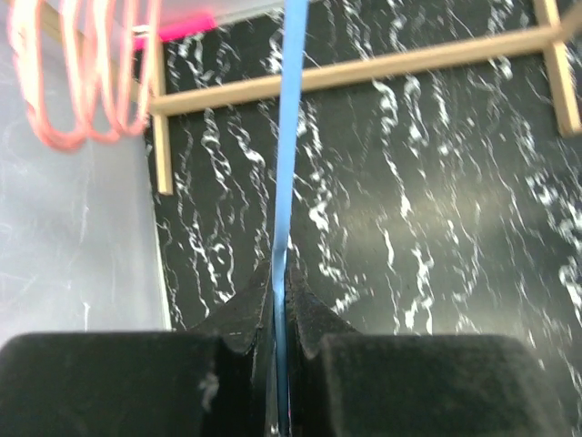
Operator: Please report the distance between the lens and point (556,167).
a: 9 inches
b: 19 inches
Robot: b
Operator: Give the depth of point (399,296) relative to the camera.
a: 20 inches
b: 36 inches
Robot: a
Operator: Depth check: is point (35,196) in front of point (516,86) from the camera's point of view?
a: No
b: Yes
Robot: b
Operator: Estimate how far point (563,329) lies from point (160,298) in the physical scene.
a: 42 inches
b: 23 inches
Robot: b
